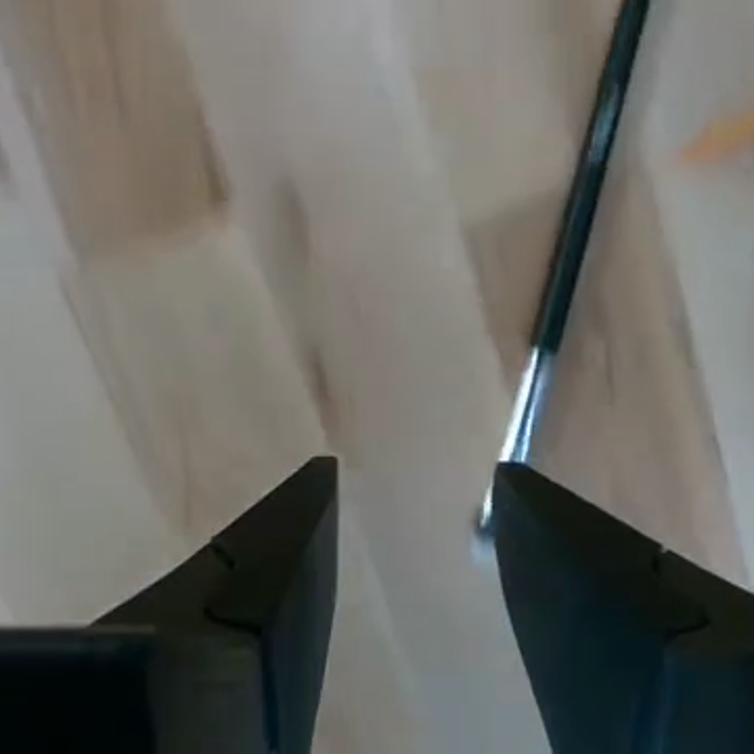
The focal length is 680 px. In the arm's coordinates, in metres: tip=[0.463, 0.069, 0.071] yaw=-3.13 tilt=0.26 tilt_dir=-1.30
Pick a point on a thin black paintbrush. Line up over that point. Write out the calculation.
Thin black paintbrush: at (616, 74)
Spot straight below the gripper: (425, 442)
Offset right in the image ≈ 0.040 m
Offset up in the image ≈ 0.082 m
Image right, in the arm's axes = (cos(yaw), sin(yaw)) = (cos(-3.13), sin(-3.13)) = (-1.000, -0.012)
Image up, in the arm's axes = (-sin(yaw), cos(yaw)) = (0.012, -1.000)
Move = offset right × image right + offset up × image up = 0.040 × (-1.000, -0.012) + 0.082 × (0.012, -1.000) = (-0.039, -0.082) m
Goal = tip + move = (0.463, 0.069) + (-0.039, -0.082) = (0.424, -0.013) m
Length of the move = √((-0.039)² + (-0.082)²) = 0.091 m
Lined up before moving (within 0.02 m)? 0.091 ≥ 0.02, so no
